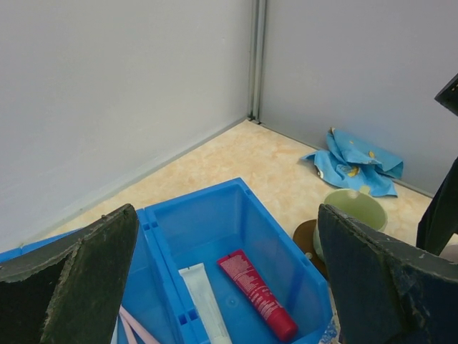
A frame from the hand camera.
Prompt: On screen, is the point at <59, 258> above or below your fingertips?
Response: In the photo, the point at <59, 258> is below the fingertips.

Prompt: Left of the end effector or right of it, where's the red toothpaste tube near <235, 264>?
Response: Hmm, right.

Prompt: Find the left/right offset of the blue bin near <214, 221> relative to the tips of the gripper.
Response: That's 0.021 m left.

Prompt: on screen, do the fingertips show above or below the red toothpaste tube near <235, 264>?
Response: In the image, the fingertips are above the red toothpaste tube near <235, 264>.

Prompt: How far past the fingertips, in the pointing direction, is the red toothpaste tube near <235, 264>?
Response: Looks like 0.112 m.

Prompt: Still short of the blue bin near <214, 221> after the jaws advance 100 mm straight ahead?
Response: yes

